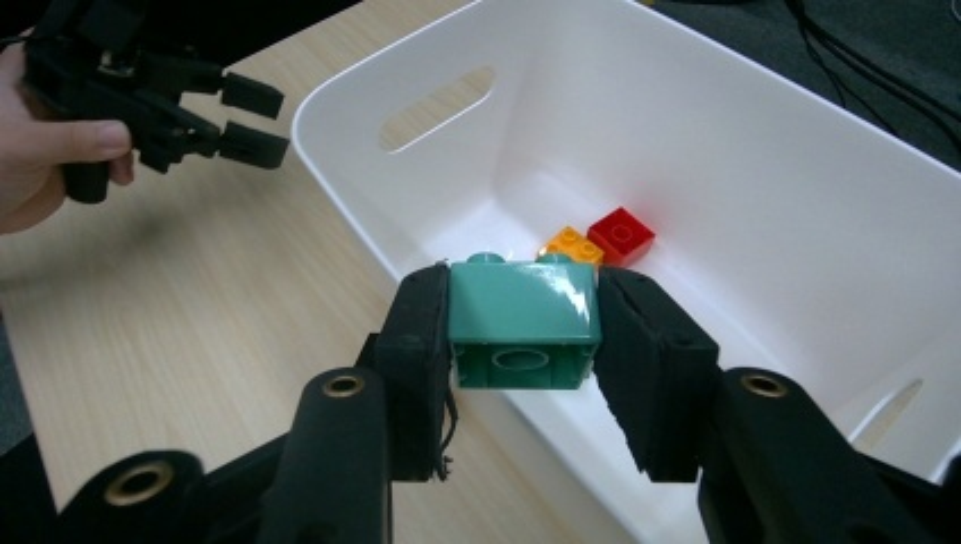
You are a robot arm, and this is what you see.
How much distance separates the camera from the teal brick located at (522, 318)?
0.097 m
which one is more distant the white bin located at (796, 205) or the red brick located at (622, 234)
the red brick
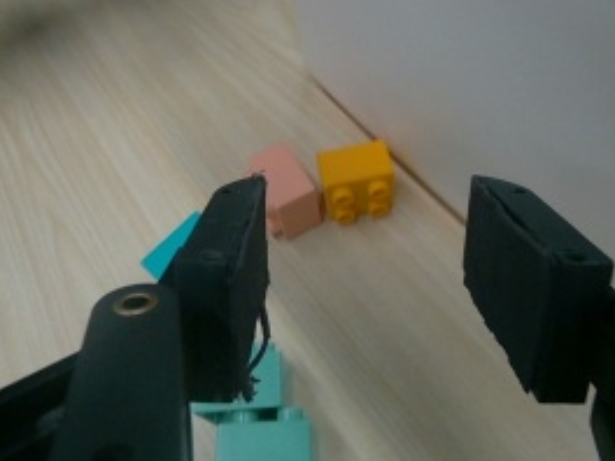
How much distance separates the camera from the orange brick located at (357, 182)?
0.219 m
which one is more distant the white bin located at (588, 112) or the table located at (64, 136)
the table
